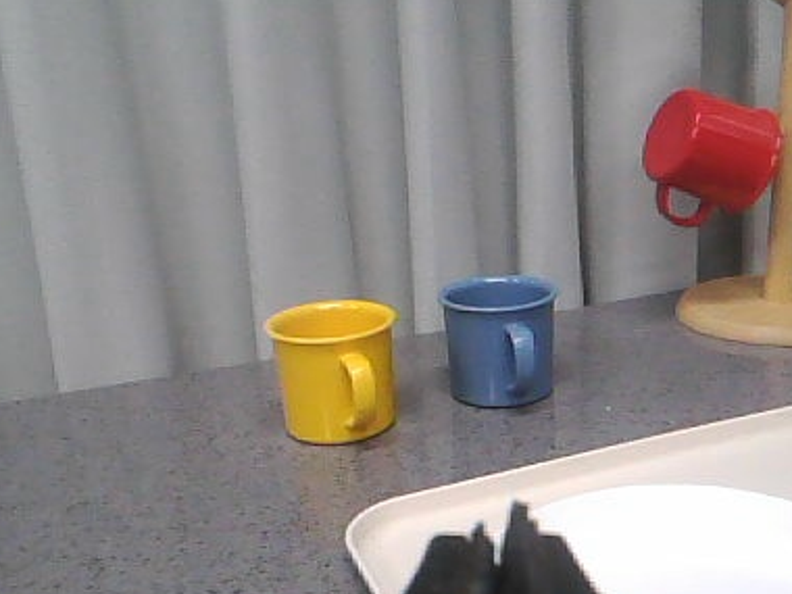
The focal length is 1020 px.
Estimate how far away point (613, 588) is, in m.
0.44
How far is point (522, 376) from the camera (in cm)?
62.1
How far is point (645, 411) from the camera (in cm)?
63.3
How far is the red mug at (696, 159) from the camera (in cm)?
73.2
